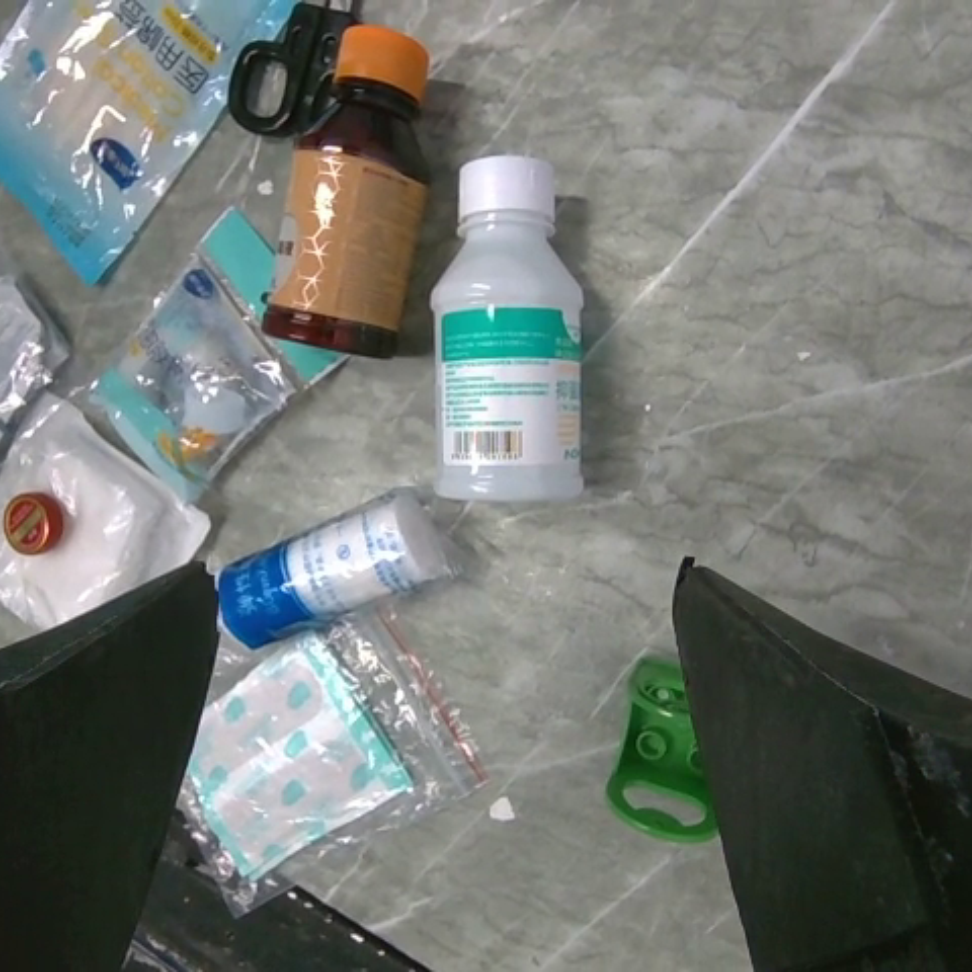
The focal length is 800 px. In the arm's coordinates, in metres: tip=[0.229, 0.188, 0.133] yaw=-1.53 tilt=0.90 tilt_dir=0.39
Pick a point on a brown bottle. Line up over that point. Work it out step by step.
Brown bottle: pixel (361, 177)
Spot straight below the gripper: (607, 524)
Gap right in the picture ≈ -0.064 m
Gap up in the picture ≈ 0.107 m
Picture right, in the arm's axes = (cos(yaw), sin(yaw)) = (cos(-1.53), sin(-1.53)) = (0.041, -0.999)
Picture up, in the arm's axes = (-sin(yaw), cos(yaw)) = (0.999, 0.041)
Move = gap right * picture right + gap up * picture up = -0.064 * (0.041, -0.999) + 0.107 * (0.999, 0.041) = (0.104, 0.068) m
New position = tip + move = (0.229, 0.188) + (0.104, 0.068) = (0.333, 0.256) m
Length of the move = sqrt(0.104^2 + 0.068^2) = 0.124 m
Lined up already (within 0.02 m)? 0.124 >= 0.02, so no
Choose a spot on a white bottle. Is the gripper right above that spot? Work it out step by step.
White bottle: pixel (505, 302)
Spot straight below the gripper: (607, 524)
Gap right in the picture ≈ -0.017 m
Gap up in the picture ≈ 0.066 m
Picture right, in the arm's axes = (cos(yaw), sin(yaw)) = (cos(-1.53), sin(-1.53)) = (0.041, -0.999)
Picture up, in the arm's axes = (-sin(yaw), cos(yaw)) = (0.999, 0.041)
Move = gap right * picture right + gap up * picture up = -0.017 * (0.041, -0.999) + 0.066 * (0.999, 0.041) = (0.065, 0.020) m
New position = tip + move = (0.229, 0.188) + (0.065, 0.020) = (0.294, 0.208) m
Length of the move = sqrt(0.065^2 + 0.020^2) = 0.068 m
Lined up (within 0.02 m)? 0.068 >= 0.02, so no
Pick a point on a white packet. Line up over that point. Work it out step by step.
White packet: pixel (126, 531)
Spot straight below the gripper: (607, 524)
Gap right in the picture ≈ -0.186 m
Gap up in the picture ≈ -0.008 m
Picture right, in the arm's axes = (cos(yaw), sin(yaw)) = (cos(-1.53), sin(-1.53)) = (0.041, -0.999)
Picture up, in the arm's axes = (-sin(yaw), cos(yaw)) = (0.999, 0.041)
Move = gap right * picture right + gap up * picture up = -0.186 * (0.041, -0.999) + (-0.008) * (0.999, 0.041) = (-0.016, 0.185) m
New position = tip + move = (0.229, 0.188) + (-0.016, 0.185) = (0.213, 0.373) m
Length of the move = sqrt((-0.016)^2 + 0.185^2) = 0.186 m
Lined up already (within 0.02 m)? 0.186 >= 0.02, so no
